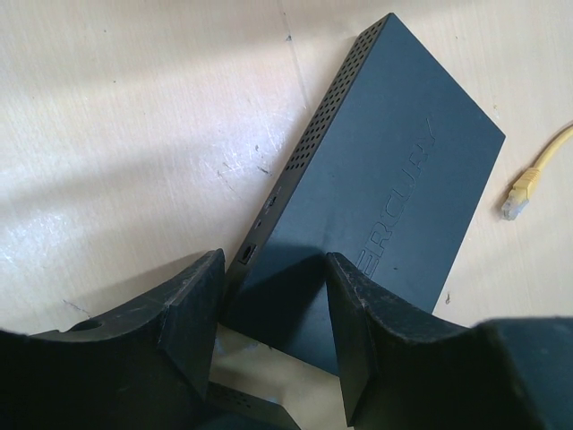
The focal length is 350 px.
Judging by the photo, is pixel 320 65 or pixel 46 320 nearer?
pixel 46 320

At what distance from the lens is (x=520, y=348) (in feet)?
0.105

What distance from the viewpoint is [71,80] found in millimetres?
129

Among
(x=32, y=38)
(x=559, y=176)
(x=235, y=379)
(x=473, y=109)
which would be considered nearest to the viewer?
(x=32, y=38)

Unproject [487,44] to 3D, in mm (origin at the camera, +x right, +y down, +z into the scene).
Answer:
(128, -113, 224)

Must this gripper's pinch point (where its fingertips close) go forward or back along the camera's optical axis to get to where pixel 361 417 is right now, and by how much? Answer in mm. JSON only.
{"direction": "back", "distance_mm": 64}

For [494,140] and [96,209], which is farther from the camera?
[494,140]

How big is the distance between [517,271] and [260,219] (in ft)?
0.648

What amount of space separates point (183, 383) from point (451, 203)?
151 millimetres

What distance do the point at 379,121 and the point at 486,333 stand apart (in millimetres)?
140

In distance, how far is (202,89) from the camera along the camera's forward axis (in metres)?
0.150

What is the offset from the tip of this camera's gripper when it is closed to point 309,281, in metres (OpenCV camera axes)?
(0.015, 0.010, 0.000)

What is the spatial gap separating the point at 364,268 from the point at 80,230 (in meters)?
0.119

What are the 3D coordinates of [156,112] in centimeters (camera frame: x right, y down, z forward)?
(-5.4, -4.4, 14.2)

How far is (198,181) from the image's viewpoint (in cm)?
15.0

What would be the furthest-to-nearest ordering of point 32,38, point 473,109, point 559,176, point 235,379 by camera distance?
point 559,176, point 473,109, point 235,379, point 32,38

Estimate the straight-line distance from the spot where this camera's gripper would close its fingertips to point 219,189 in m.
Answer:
0.039

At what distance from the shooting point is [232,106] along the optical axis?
6.12 inches

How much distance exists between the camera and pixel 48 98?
0.415ft

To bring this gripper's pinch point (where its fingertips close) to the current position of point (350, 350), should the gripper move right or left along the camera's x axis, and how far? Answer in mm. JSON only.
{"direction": "right", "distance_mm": 22}

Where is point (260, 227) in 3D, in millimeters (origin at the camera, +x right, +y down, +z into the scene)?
(-12, 3, 152)

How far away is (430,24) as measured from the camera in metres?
0.203

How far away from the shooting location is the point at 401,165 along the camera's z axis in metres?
0.166

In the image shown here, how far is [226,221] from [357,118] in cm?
7.5

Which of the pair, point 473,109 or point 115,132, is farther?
point 473,109

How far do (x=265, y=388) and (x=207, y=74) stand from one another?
0.146m

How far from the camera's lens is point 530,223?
24.9cm
